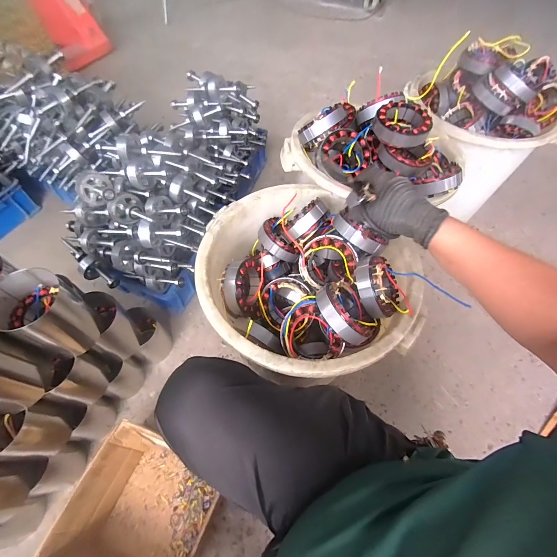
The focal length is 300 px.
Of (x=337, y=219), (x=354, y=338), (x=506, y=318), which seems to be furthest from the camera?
(x=337, y=219)

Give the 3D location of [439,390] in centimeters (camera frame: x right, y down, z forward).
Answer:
(48.8, 33.9, 90.5)

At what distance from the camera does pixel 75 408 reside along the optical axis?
0.68m

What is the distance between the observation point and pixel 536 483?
21.4 centimetres

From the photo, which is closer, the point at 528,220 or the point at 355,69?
the point at 528,220

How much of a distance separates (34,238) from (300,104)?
146.7 cm

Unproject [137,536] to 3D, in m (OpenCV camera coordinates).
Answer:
(-0.330, 0.605, 0.701)

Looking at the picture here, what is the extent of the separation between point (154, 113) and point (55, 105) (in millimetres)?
841

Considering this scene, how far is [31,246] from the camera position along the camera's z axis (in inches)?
48.38

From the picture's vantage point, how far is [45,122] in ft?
3.18

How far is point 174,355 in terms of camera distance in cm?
93.2

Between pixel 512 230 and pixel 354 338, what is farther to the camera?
pixel 512 230

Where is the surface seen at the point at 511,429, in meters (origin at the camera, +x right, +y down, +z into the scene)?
(0.659, 0.428, 0.847)

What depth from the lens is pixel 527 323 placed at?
38.1 centimetres

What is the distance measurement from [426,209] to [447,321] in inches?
27.92

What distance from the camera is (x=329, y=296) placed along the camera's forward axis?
50.4 centimetres

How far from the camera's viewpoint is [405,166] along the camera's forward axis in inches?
24.93

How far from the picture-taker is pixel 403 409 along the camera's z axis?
0.87 m

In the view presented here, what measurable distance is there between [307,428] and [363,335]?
0.556 ft

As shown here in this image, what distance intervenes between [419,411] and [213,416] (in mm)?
710

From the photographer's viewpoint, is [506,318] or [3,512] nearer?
[506,318]

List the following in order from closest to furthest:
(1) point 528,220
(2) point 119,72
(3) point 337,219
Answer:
(3) point 337,219 < (1) point 528,220 < (2) point 119,72

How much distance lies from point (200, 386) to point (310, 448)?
18.0cm
